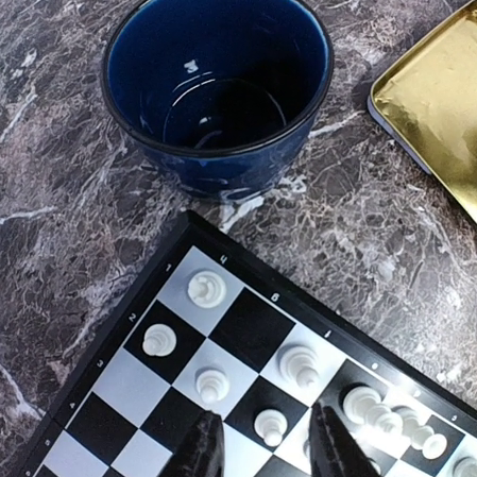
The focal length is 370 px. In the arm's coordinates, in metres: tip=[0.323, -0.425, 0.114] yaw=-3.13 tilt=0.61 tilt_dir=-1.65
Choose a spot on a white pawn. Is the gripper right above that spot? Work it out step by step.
White pawn: at (300, 359)
Spot straight below the gripper: (256, 371)
Error right in the picture ≈ 0.020 m
Error up in the picture ≈ 0.008 m
Picture right, in the arm's axes = (cos(yaw), sin(yaw)) = (cos(-3.13), sin(-3.13)) = (-1.000, -0.012)
Picture up, in the arm's axes = (-sin(yaw), cos(yaw)) = (0.012, -1.000)
Move = error right · picture right + error up · picture up = 0.020 · (-1.000, -0.012) + 0.008 · (0.012, -1.000) = (-0.020, -0.008) m
Goal = tip + move = (0.323, -0.425) + (-0.020, -0.008) = (0.303, -0.433) m
Distance to move = √((-0.020)² + (-0.008)²) = 0.022 m
Lined up (within 0.02 m)? 0.022 ≥ 0.02, so no
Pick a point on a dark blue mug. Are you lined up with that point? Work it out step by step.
Dark blue mug: at (219, 65)
Spot straight below the gripper: (256, 371)
Error right in the picture ≈ -0.018 m
Error up in the picture ≈ 0.163 m
Picture right, in the arm's axes = (cos(yaw), sin(yaw)) = (cos(-3.13), sin(-3.13)) = (-1.000, -0.012)
Picture up, in the arm's axes = (-sin(yaw), cos(yaw)) = (0.012, -1.000)
Move = error right · picture right + error up · picture up = -0.018 · (-1.000, -0.012) + 0.163 · (0.012, -1.000) = (0.020, -0.163) m
Goal = tip + move = (0.323, -0.425) + (0.020, -0.163) = (0.343, -0.588) m
Distance to move = √(0.020² + (-0.163)²) = 0.164 m
Lined up (within 0.02 m)? 0.164 ≥ 0.02, so no
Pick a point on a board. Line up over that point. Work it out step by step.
Board: at (126, 405)
Spot straight below the gripper: (256, 371)
Error right in the picture ≈ -0.067 m
Error up in the picture ≈ -0.020 m
Picture right, in the arm's axes = (cos(yaw), sin(yaw)) = (cos(-3.13), sin(-3.13)) = (-1.000, -0.012)
Picture up, in the arm's axes = (-sin(yaw), cos(yaw)) = (0.012, -1.000)
Move = error right · picture right + error up · picture up = -0.067 · (-1.000, -0.012) + (-0.020) · (0.012, -1.000) = (0.067, 0.021) m
Goal = tip + move = (0.323, -0.425) + (0.067, 0.021) = (0.390, -0.404) m
Distance to move = √(0.067² + 0.021²) = 0.070 m
Lined up before the move (within 0.02 m)? 0.070 ≥ 0.02, so no
